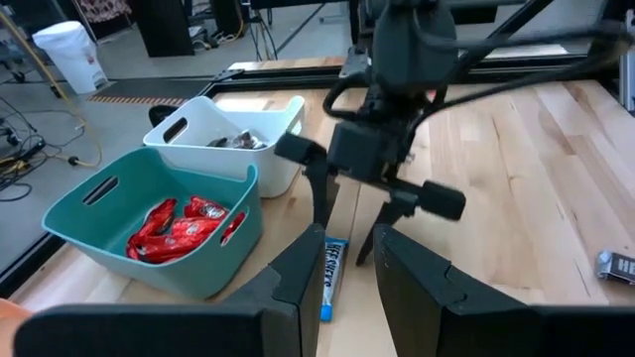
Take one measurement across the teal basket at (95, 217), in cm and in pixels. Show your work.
True size ≈ 21.9 cm
Opposite edges: (56, 202), (259, 238)
Size in the image = √((259 − 56)² + (238 − 202)²) = 206 px
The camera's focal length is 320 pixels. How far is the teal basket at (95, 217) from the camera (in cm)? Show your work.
Depth = focal length × true size / size in the image = 320 × 21.9 / 206 = 34.0 cm
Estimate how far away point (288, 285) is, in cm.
6.5
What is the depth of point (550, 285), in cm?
27.9
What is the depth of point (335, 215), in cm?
37.9
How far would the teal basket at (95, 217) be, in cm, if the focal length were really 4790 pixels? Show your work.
Depth = focal length × true size / size in the image = 4790 × 21.9 / 206 = 509.2 cm
